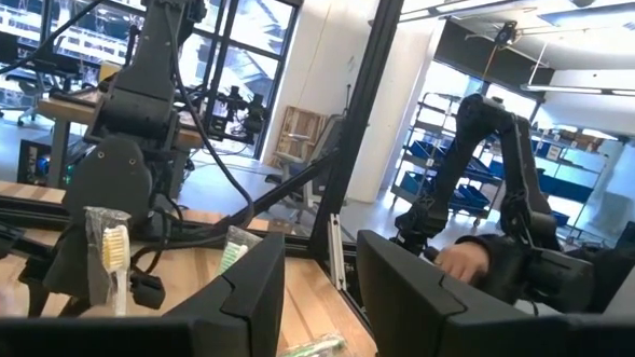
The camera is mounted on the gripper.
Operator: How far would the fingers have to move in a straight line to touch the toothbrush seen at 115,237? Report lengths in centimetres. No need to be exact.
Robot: roughly 18 centimetres
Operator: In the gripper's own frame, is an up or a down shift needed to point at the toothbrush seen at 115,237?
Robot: down
